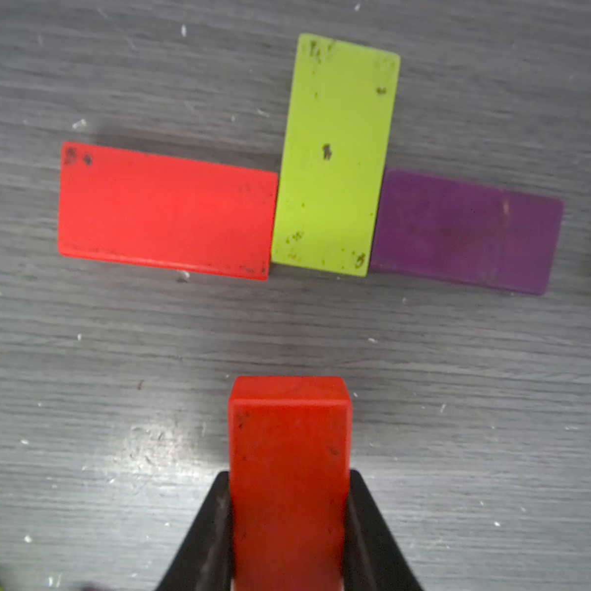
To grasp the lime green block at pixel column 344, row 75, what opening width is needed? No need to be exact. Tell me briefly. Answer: Just about 29 millimetres.
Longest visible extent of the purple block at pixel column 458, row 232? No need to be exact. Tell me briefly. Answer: Maybe 56 millimetres.
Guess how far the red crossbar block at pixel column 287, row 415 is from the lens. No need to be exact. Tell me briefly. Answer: 78 millimetres.
